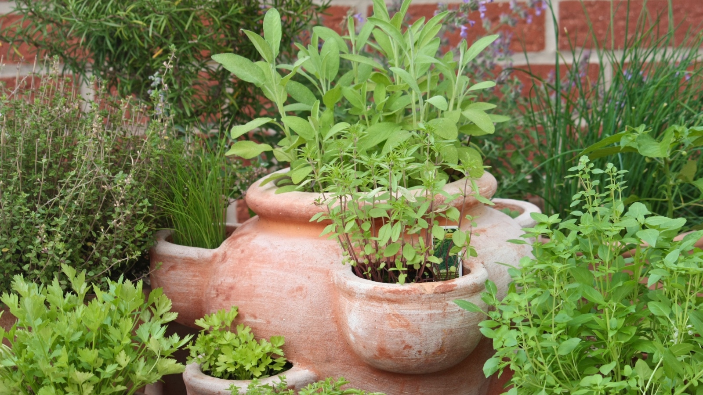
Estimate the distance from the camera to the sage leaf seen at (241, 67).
1099 mm
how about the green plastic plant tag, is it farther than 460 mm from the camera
yes
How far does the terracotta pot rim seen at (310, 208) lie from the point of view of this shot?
1051 mm
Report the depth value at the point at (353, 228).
1003 mm
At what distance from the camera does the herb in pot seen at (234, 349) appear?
1037 mm
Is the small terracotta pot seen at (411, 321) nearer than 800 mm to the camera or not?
no
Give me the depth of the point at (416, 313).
956 mm
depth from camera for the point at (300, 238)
1072 mm
